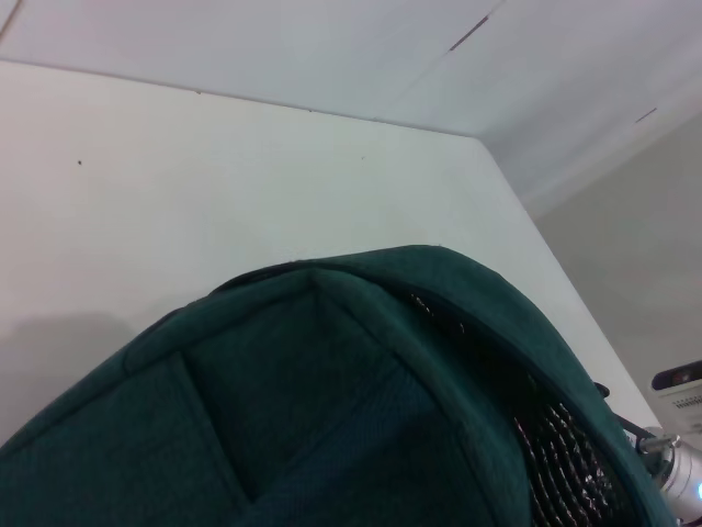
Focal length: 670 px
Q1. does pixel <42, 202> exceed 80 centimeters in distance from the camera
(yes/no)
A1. no

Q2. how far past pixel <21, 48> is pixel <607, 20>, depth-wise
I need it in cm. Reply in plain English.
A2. With pixel <21, 48> set to zero depth, pixel <607, 20> sits at 35 centimeters.

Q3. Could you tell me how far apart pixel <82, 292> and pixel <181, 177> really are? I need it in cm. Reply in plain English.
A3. Measured point to point, pixel <82, 292> and pixel <181, 177> are 12 centimeters apart.

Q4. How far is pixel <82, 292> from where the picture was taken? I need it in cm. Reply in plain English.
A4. In camera coordinates, pixel <82, 292> has a depth of 34 centimeters.

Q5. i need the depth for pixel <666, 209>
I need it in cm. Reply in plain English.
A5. The image puts pixel <666, 209> at a depth of 155 centimeters.

